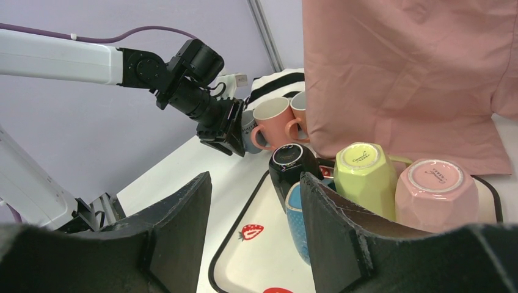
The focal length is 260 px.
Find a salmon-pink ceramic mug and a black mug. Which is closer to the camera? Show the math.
Salmon-pink ceramic mug: at (269, 123), depth ≈ 52.7 cm
Black mug: at (294, 161), depth ≈ 37.1 cm
Compare the depths: 37.1 < 52.7
Closer to the camera: black mug
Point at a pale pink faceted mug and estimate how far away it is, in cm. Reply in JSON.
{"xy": [436, 189], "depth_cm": 25.7}
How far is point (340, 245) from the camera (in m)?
0.077
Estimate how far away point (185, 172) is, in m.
0.681
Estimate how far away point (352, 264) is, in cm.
6.7
